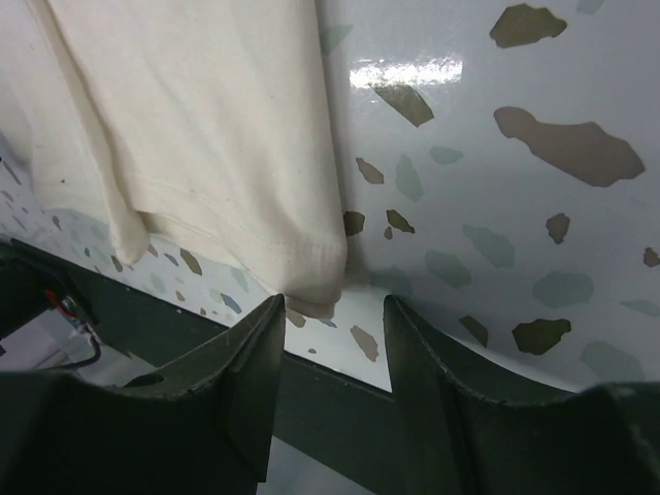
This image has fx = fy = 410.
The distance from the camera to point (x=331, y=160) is 12.1 centimeters.
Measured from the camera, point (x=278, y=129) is 12.1 centimeters away.
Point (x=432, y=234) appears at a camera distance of 12.1 centimeters.
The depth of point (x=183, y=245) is 20.4 centimeters.
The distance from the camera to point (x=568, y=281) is 10.5 centimeters.
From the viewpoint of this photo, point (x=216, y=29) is 11.6 centimeters away.
